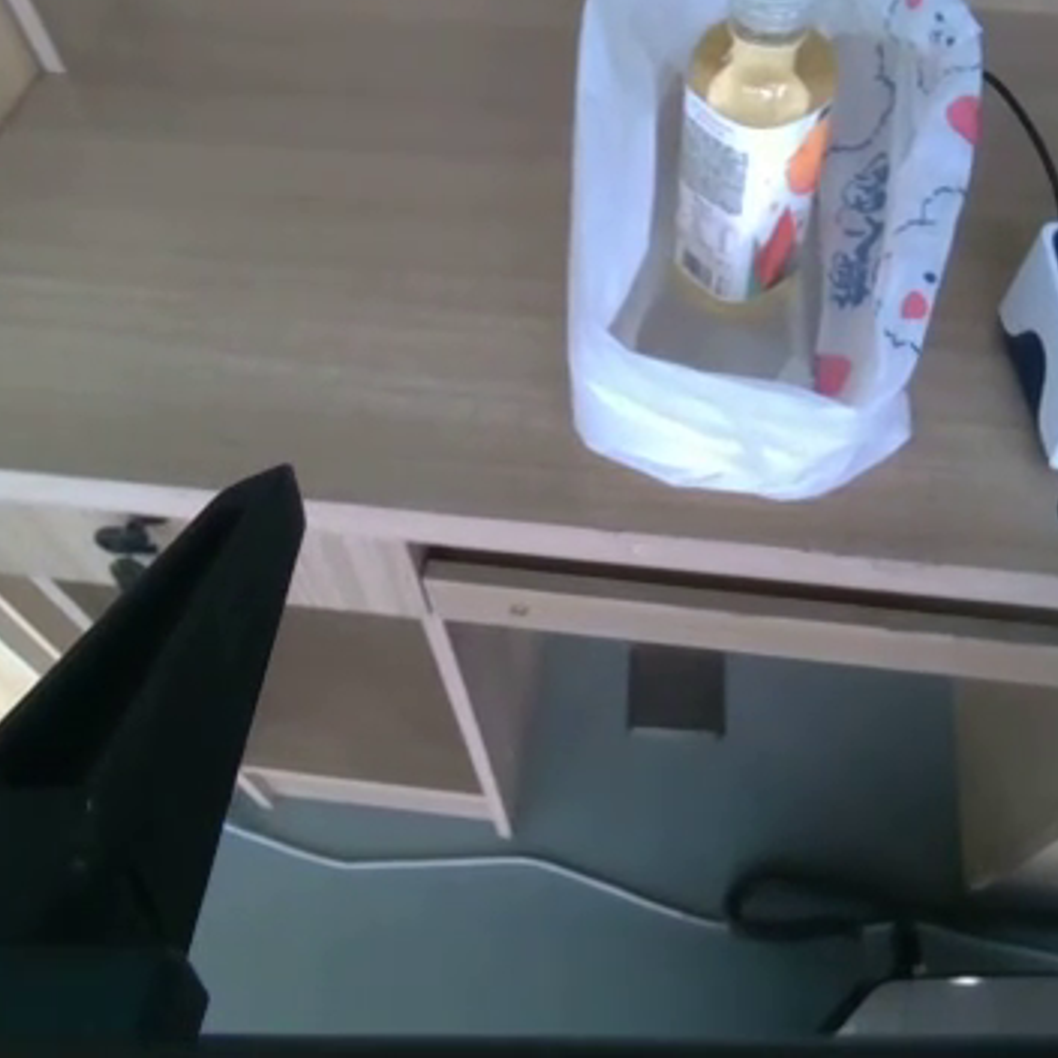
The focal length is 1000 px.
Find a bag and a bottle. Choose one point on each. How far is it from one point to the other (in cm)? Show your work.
Bag: pixel (722, 431), depth ~ 40.2 cm
Bottle: pixel (761, 76), depth ~ 41.8 cm
Gap across the image ~ 15.3 cm
Depth gap = 41.8 - 40.2 = 1.6 cm
Straight-line distance = sqrt(gap across the image**2 + depth gap**2) = sqrt(15.3**2 + 1.6**2) = 15.4 cm
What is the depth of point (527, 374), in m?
0.501
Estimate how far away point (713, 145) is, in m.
0.443
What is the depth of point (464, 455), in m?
0.474
